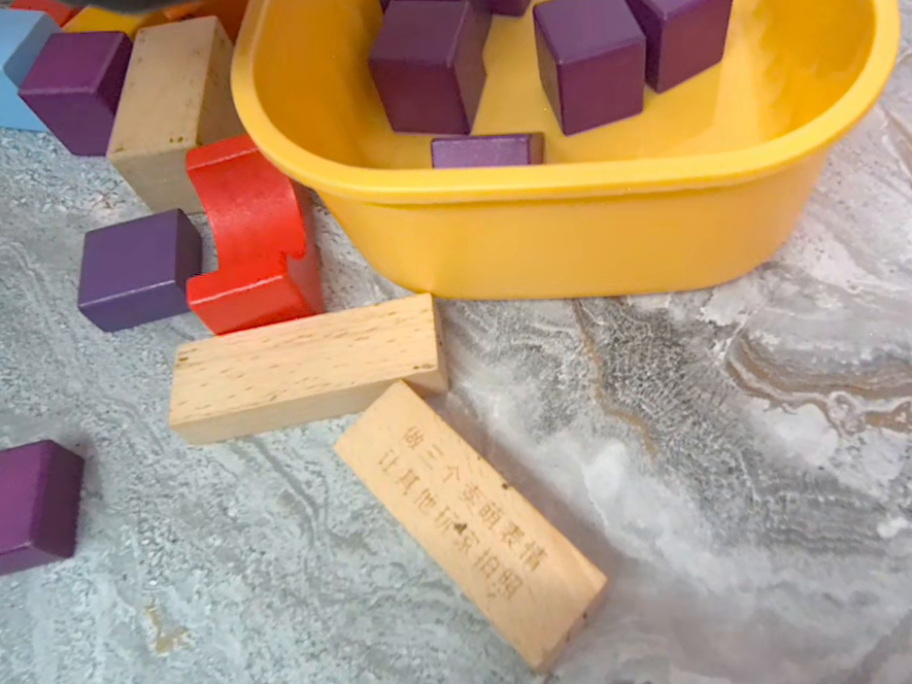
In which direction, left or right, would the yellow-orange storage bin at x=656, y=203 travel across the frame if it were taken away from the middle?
Right.

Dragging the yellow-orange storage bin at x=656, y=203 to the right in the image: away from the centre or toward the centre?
Away from the centre.

